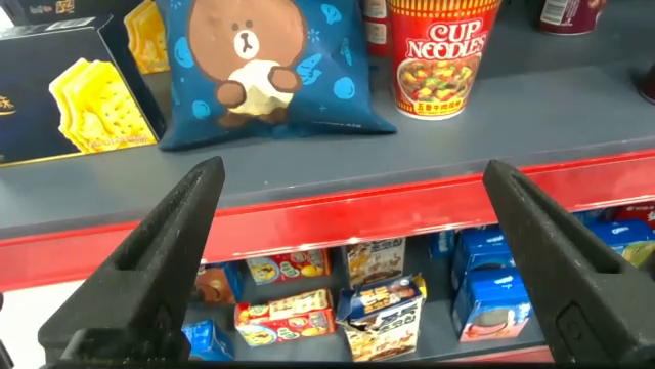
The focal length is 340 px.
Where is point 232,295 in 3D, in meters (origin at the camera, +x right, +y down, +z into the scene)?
(-0.180, 0.202, 0.634)

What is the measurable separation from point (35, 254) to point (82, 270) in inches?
1.27

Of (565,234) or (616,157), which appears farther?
(616,157)

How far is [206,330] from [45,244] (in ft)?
1.207

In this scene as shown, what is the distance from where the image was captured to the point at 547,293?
0.090m

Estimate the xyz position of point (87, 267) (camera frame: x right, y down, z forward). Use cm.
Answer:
(-17.7, 5.7, 24.4)

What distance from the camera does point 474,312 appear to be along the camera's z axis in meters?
0.512

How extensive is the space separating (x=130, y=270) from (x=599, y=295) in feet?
0.353

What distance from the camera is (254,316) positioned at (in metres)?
0.566

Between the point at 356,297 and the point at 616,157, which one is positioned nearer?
the point at 616,157

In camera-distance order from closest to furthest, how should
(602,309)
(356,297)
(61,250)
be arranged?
(602,309) → (61,250) → (356,297)

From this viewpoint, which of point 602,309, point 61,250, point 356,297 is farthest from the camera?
point 356,297

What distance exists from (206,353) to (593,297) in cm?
58.0

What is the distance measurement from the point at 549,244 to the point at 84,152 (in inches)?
13.24

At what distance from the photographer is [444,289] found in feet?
2.039

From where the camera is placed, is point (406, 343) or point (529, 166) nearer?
point (529, 166)

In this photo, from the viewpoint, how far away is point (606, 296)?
7.2cm

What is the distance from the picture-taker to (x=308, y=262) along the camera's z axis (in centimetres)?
64.7

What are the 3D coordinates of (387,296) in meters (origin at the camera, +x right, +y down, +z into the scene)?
(0.084, 0.151, 0.471)

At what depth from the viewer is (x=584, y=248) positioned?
0.086 m

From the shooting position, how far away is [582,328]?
77 mm

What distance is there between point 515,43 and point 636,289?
0.380 metres

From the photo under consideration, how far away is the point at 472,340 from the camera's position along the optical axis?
0.566 meters
